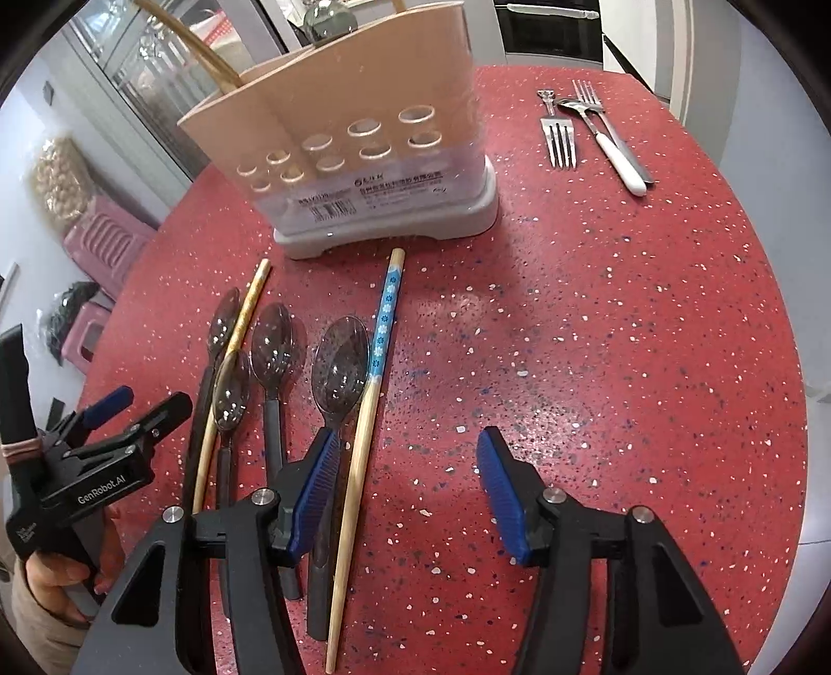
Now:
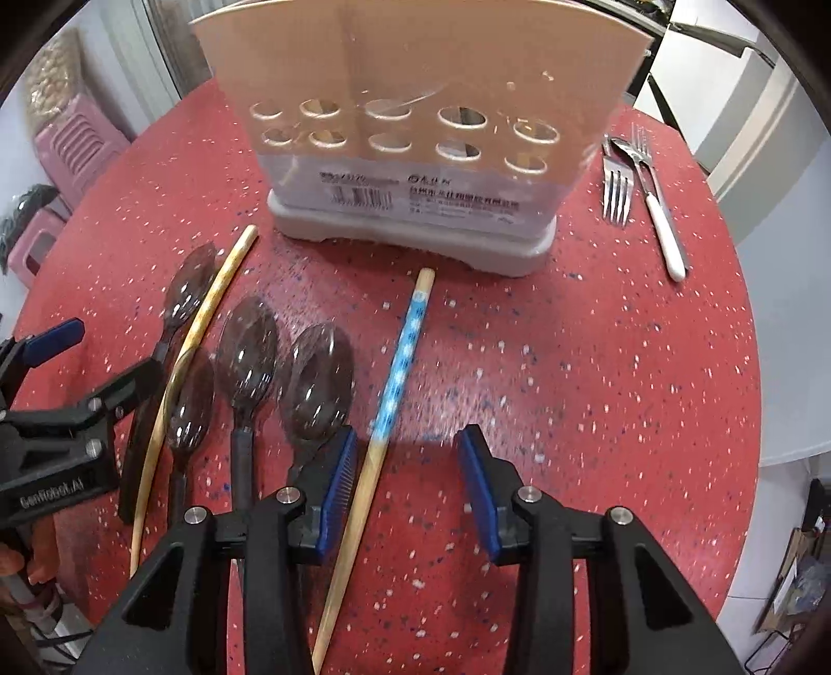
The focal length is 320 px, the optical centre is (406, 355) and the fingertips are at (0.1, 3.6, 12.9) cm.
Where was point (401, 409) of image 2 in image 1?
[389, 354]
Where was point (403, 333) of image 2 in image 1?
[382, 298]
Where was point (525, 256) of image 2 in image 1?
[468, 213]
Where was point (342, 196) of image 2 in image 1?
[319, 213]
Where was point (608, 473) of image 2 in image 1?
[603, 377]
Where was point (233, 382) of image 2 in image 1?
[263, 367]
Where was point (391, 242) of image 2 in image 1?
[368, 238]
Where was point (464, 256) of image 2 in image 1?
[424, 231]
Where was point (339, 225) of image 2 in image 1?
[327, 237]
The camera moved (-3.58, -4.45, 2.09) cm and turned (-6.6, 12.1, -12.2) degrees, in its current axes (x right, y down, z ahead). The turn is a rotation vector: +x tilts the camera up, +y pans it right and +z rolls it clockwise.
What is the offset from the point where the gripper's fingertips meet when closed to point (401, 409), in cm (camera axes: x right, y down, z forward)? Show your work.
Match in image 1: (389, 354)
Lens distortion: small
Without the rotation = (389, 354) rotated by (6.6, -12.1, 12.2) degrees = (324, 305)
Shift in y = 305 - 409 = -104 px
Pixels from centre = 305 - 355 = -50 px
Depth = (focal length · move down - pixels from centre · move ahead) / shift = (320 · (-4.45) - (-50) · 2.09) / (-104) = (-1424 - (-104.5)) / (-104) = -1319.5 / (-104) = 12.7 cm
Right of the camera = (x - centre x) · depth / focal length = (401 - 406) · 12.7 / 320 = -0.2 cm
Down from the camera = (y - centre y) · depth / focal length = (409 - 355) · 12.7 / 320 = 2.1 cm
From the fingertips = (right, down, depth) - fingertips = (-0.2, 2.1, 12.7) - (0.1, 3.6, 12.9) = (-0.3, -1.5, -0.2) cm
Would closing now pinch that exact spot? maybe
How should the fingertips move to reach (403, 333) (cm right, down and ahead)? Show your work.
Match in image 1: (382, 298)
Lens distortion: small
Without the rotation = (382, 298) rotated by (6.6, -12.1, 12.2) degrees = (328, 245)
Shift in y = 245 - 333 = -88 px
Pixels from centre = 245 - 355 = -110 px
Depth = (focal length · move down - pixels from centre · move ahead) / shift = (320 · (-4.45) - (-110) · 2.09) / (-88) = (-1424 - (-229.9)) / (-88) = -1194.1 / (-88) = 13.6 cm
Right of the camera = (x - centre x) · depth / focal length = (403 - 406) · 13.6 / 320 = -0.1 cm
Down from the camera = (y - centre y) · depth / focal length = (333 - 355) · 13.6 / 320 = -0.9 cm
From the fingertips = (right, down, depth) - fingertips = (-0.1, -0.9, 13.6) - (0.1, 3.6, 12.9) = (-0.2, -4.5, 0.7) cm
Would closing now pinch that exact spot? no
